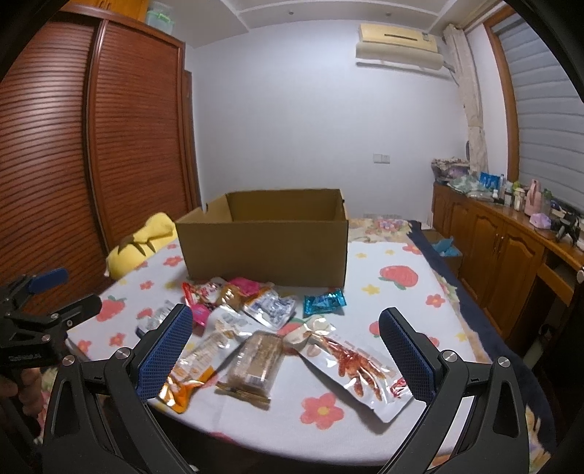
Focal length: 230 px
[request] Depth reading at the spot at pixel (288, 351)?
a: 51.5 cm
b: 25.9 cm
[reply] b: 25.9 cm
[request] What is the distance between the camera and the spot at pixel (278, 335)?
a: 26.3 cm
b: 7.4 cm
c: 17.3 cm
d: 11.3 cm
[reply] a: 26.3 cm
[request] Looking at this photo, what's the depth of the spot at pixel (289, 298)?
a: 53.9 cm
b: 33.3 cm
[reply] b: 33.3 cm
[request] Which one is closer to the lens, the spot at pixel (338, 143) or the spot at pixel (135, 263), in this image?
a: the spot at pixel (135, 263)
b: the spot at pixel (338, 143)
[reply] a: the spot at pixel (135, 263)
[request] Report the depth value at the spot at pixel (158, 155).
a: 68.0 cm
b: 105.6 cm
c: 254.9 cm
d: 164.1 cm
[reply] b: 105.6 cm
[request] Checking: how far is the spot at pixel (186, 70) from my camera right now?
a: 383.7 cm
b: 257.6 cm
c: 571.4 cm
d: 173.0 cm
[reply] d: 173.0 cm
